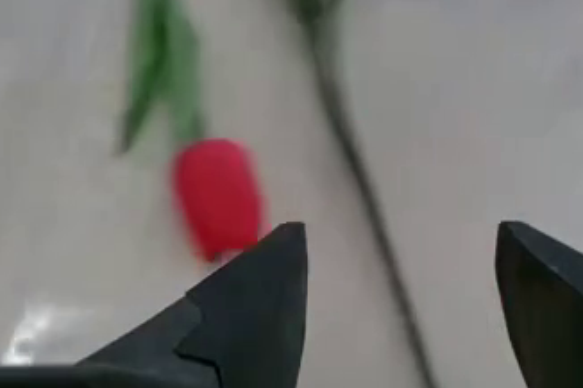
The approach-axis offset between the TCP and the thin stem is 132 millimeters.
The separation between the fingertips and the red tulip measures 122 millimeters.
